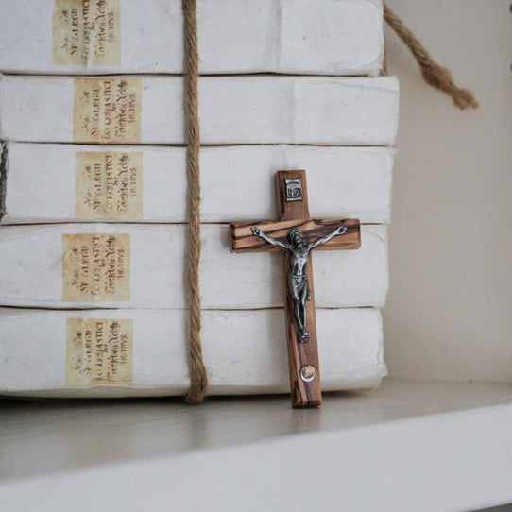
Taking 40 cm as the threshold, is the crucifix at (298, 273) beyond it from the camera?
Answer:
Yes.
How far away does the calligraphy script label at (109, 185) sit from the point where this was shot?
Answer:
59.7 cm.
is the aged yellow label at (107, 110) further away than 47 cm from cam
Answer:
Yes.
